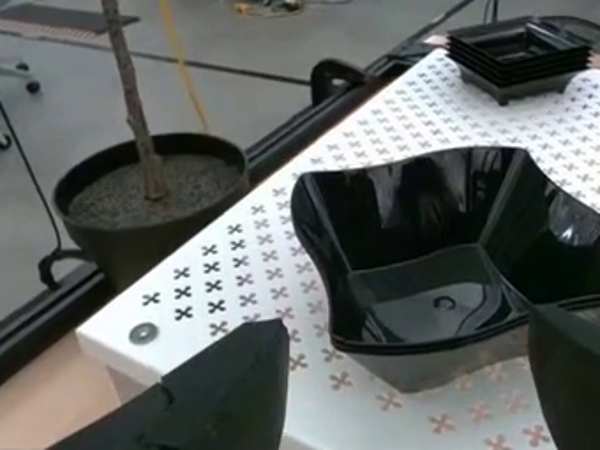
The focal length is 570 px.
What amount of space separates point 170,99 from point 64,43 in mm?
1582

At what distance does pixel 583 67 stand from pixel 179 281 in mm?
255

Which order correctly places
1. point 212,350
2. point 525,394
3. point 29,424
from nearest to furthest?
1. point 212,350
2. point 525,394
3. point 29,424

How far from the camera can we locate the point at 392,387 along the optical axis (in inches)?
6.56

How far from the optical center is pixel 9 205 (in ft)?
7.780

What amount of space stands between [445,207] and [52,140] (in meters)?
2.976

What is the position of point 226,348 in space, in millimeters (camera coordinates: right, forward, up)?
(-11, 88, -19)

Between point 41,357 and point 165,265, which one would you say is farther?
point 41,357

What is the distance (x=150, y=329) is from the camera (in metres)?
0.204

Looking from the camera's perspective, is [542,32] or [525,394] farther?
[542,32]

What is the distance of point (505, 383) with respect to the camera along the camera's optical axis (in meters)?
0.166

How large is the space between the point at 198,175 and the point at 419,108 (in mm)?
159

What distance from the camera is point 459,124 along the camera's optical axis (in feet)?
1.025

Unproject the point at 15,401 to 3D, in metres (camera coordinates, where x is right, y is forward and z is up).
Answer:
(-0.174, 0.365, -0.108)

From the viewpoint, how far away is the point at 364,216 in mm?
213

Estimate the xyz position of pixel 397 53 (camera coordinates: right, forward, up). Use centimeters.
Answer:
(13.1, 75.1, 22.8)

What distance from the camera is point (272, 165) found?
557 millimetres

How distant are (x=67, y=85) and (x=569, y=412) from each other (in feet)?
12.482

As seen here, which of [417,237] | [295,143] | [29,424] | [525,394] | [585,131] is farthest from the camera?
[295,143]

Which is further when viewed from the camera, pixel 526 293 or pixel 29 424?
pixel 29 424

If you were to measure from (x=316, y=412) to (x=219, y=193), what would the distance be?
0.228m

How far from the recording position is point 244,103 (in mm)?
3053

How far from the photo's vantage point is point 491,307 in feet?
0.606
